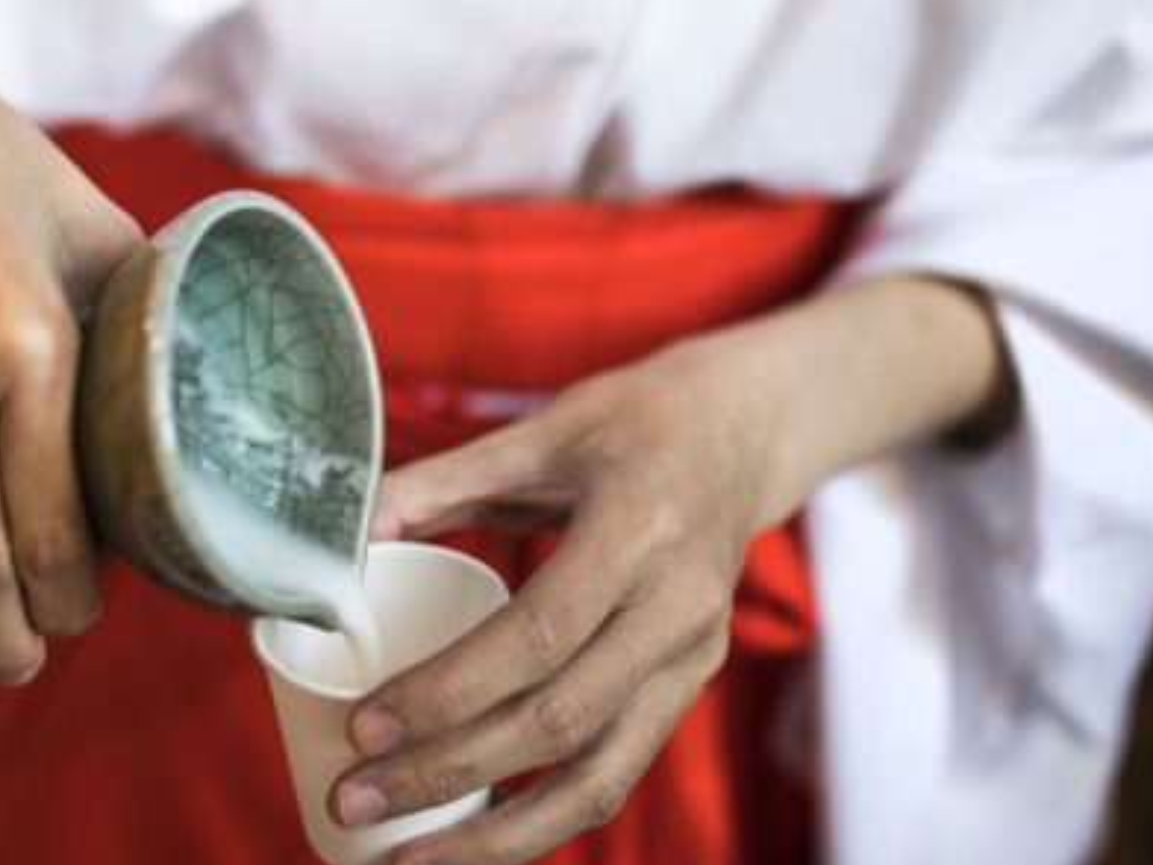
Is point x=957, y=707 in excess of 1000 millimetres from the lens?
no
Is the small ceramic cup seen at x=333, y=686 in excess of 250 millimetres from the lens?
yes
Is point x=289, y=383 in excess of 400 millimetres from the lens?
yes
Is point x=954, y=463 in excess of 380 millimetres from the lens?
yes
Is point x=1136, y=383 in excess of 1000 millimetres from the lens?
no
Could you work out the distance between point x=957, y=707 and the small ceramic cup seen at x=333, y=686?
About 27.6 centimetres.
